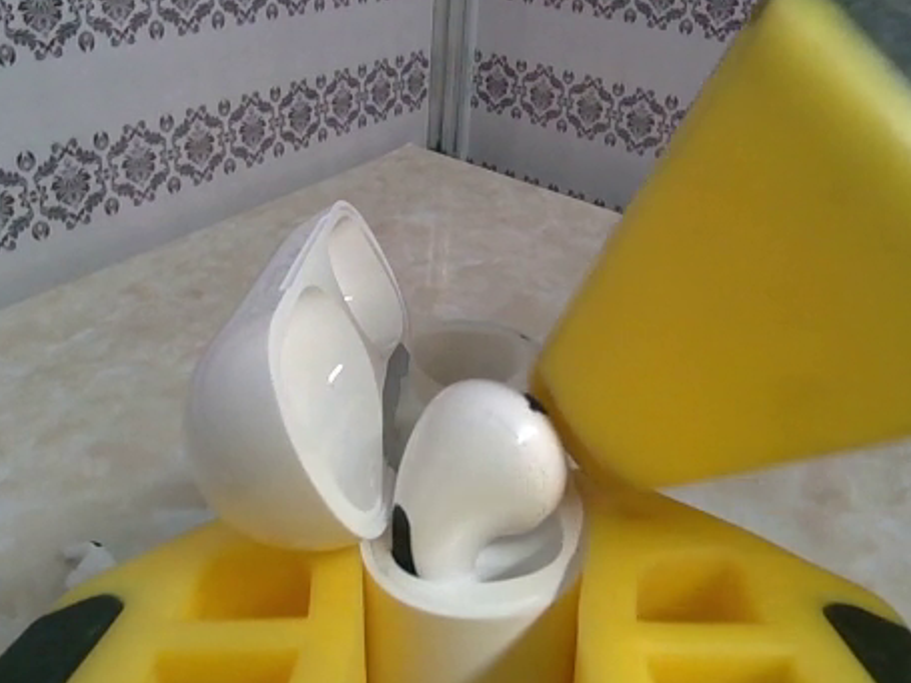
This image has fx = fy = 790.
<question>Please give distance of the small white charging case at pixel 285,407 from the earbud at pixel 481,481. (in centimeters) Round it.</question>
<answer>2</answer>
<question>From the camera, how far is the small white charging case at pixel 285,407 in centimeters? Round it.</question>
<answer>6</answer>
